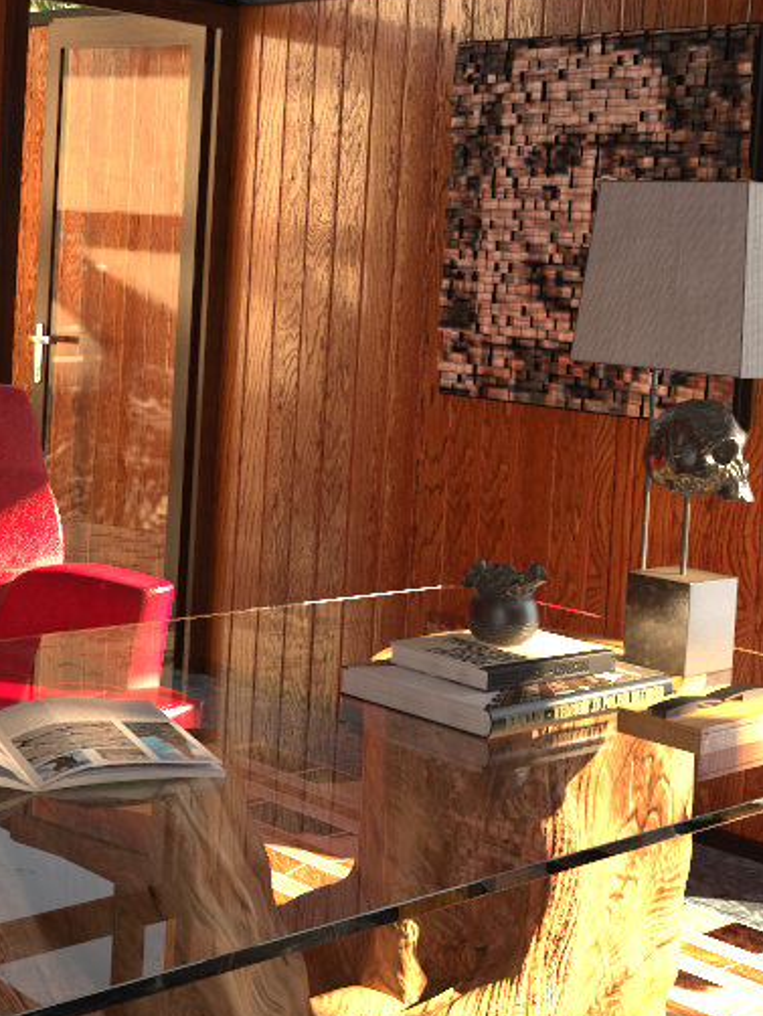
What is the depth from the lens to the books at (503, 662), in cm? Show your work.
Opposite edges: (391, 661), (617, 661)
Physical size across the view ≈ 31.4 cm
Apparent size = 617 - 391 = 226 px
Focal length ≈ 1790 px
Distance = focal length · physical size / apparent size = 1790 · 31.4 / 226 = 248.7 cm
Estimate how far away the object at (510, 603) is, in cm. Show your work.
Opposite edges: (504, 563), (504, 647)
Physical size across the view ≈ 11.7 cm
Apparent size = 647 - 563 = 84 px
Distance = focal length · physical size / apparent size = 1790 · 11.7 / 84 = 249.3 cm
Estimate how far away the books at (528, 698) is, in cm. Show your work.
Opposite edges: (341, 691), (671, 696)
Physical size across the view ≈ 45.4 cm
Apparent size = √((671 - 341)² + (696 - 691)²) = 330 px
Distance = focal length · physical size / apparent size = 1790 · 45.4 / 330 = 246.3 cm
